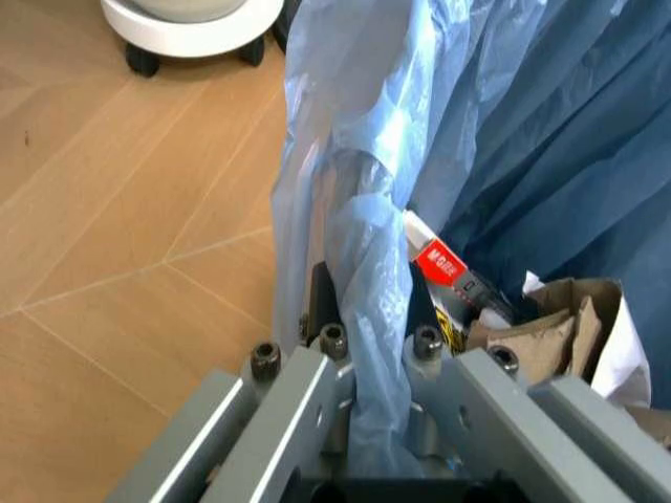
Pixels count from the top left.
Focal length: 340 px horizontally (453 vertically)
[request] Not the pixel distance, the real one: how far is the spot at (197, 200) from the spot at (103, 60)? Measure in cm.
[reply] Around 38.4cm
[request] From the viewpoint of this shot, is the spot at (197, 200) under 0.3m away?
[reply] Nope
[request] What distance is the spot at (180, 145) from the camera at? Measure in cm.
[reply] Around 65.5cm
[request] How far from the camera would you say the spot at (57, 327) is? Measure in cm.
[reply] Around 49.1cm
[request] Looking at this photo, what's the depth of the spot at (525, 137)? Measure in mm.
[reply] Around 188mm
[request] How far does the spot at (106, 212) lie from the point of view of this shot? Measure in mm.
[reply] Around 579mm
